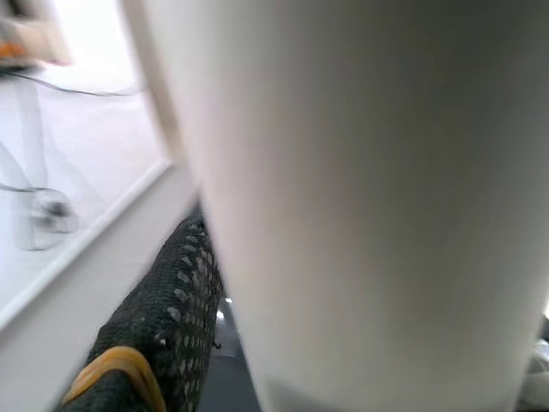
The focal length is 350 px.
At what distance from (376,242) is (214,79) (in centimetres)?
4.1

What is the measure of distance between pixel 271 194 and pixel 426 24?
0.119ft

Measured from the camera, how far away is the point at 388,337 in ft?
0.24

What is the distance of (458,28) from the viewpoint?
46mm

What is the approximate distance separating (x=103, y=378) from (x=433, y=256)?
75 mm

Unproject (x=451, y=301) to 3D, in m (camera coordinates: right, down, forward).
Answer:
(0.034, 0.020, 0.067)

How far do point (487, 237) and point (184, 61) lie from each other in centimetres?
6.7

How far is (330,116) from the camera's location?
54mm

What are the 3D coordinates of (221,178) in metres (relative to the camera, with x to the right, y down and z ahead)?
(-0.011, -0.004, 0.071)

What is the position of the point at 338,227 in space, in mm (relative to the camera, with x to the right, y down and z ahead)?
(11, 5, 63)

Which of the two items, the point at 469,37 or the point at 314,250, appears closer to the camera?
the point at 469,37

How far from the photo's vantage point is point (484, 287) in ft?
0.21

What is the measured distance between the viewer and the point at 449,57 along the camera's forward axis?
47 mm

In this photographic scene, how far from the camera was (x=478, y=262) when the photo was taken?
0.206 feet

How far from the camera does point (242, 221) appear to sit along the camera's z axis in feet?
0.24

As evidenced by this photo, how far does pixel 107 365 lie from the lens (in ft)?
0.26

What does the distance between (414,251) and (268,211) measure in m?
0.03

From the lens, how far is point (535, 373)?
111 millimetres
